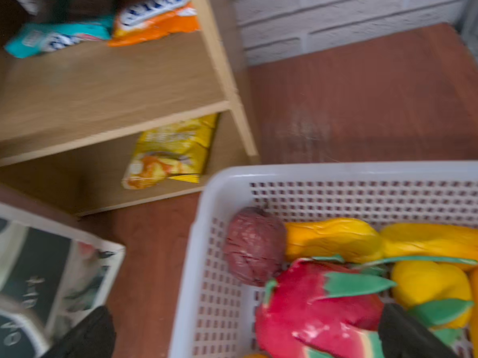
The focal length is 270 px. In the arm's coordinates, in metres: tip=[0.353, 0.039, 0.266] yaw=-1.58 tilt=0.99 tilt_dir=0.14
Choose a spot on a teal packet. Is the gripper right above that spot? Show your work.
Teal packet: pixel (55, 40)
Where the gripper would land: (286, 323)
Offset right in the image ≈ -0.268 m
Offset up in the image ≈ 0.307 m
Image right, in the arm's axes = (cos(yaw), sin(yaw)) = (cos(-1.58), sin(-1.58)) = (-0.009, -1.000)
Image up, in the arm's axes = (-sin(yaw), cos(yaw)) = (1.000, -0.009)
Move = offset right × image right + offset up × image up = -0.268 × (-0.009, -1.000) + 0.307 × (1.000, -0.009) = (0.309, 0.265) m
Target = tip + move = (0.353, 0.039) + (0.309, 0.265) = (0.662, 0.304) m
Distance to move = √(0.309² + 0.265²) = 0.407 m
Lined up (within 0.02 m)? 0.407 ≥ 0.02, so no
